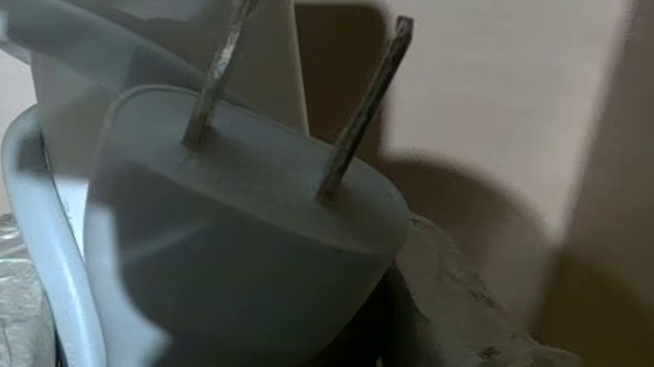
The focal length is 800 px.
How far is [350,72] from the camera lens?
0.23 m

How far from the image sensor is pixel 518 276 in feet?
0.79

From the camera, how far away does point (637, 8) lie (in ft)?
0.71

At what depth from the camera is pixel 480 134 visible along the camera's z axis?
23.4cm

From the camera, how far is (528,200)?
0.779ft

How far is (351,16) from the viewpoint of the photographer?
0.23 metres

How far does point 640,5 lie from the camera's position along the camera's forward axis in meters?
0.21

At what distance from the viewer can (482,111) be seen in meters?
0.23
